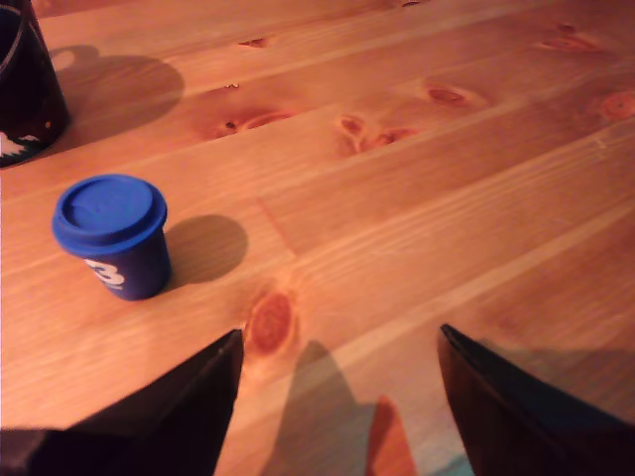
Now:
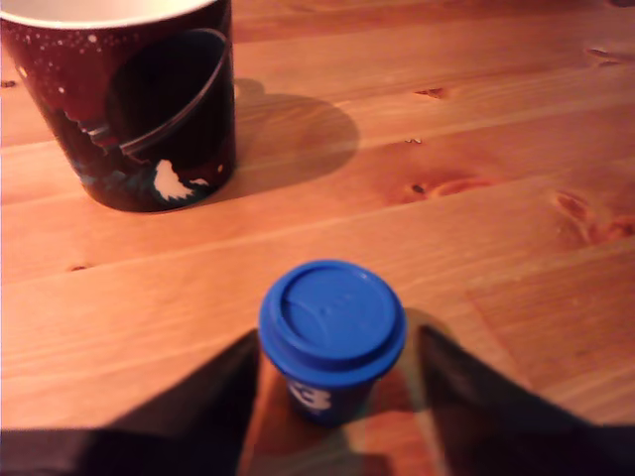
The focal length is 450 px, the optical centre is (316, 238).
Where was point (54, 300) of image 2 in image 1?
out of view
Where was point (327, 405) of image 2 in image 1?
[121, 278]
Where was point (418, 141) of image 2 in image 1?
[235, 85]
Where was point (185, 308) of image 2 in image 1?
[23, 239]
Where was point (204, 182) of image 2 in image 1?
[34, 138]
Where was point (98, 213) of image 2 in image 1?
out of view
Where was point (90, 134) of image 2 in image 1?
out of view
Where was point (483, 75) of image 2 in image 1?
[300, 24]
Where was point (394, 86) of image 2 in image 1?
[220, 40]
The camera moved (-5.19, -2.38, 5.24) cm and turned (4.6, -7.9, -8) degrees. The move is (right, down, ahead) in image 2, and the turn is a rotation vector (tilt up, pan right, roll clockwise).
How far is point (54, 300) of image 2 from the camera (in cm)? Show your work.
Match in image 1: out of view, so can't triangulate
Depth ≈ 15.8 cm
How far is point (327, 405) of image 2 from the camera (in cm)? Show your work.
Match in image 1: (121, 278)
Lens distortion: small
Corrected for the turn = (121, 278) rotated by (-4.6, 7.9, 8) degrees = (184, 290)
Parallax in x = 184 - 327 = -143 px
Pixels from centre = 184 - 316 = -132 px
Depth = (focal length · move right - pixels from centre · move ahead) / parallax = (450 · (-5.19) - (-132) · 5.24) / (-143) = (-2335.5 - (-691.68)) / (-143) = -1643.82 / (-143) = 11.5 cm
